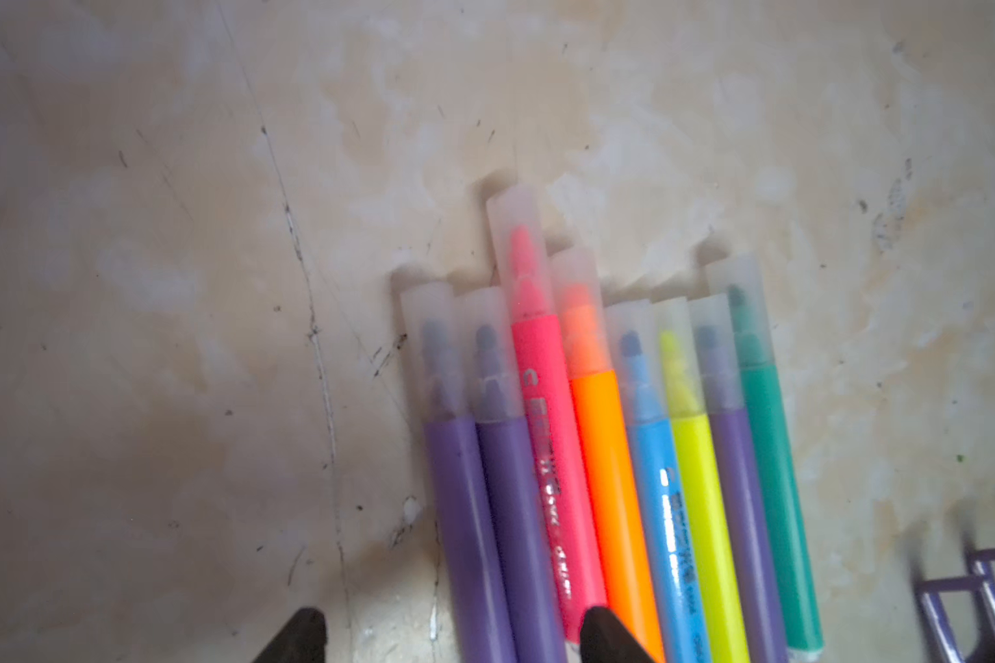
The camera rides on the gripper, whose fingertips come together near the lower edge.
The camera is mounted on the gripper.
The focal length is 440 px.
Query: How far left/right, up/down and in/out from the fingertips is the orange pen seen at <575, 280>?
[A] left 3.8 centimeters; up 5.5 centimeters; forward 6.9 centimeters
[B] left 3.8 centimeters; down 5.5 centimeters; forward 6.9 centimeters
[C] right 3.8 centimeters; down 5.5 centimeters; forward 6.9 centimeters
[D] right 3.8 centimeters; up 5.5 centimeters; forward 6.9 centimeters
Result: D
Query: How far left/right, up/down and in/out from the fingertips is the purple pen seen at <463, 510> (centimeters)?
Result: right 0.4 centimeters; up 0.3 centimeters; forward 3.4 centimeters
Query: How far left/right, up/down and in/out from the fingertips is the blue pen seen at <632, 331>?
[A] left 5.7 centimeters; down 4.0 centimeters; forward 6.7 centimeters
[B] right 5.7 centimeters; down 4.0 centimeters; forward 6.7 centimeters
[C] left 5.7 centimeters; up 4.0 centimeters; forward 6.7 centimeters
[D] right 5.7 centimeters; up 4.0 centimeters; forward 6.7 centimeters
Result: D
